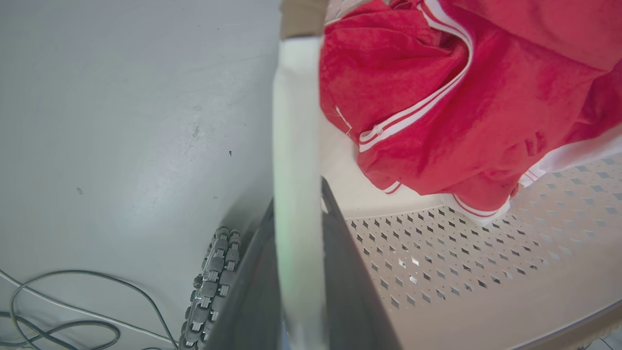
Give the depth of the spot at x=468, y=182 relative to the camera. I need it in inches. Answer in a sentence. The range from the camera to the spot at x=468, y=182 is 8.2 in.
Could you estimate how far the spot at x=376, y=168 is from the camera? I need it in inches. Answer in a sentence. The distance from the camera to the spot at x=376, y=168 is 8.5 in.
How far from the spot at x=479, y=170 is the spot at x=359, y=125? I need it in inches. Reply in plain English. Straight-line distance, the spot at x=359, y=125 to the spot at x=479, y=170: 4.1 in.
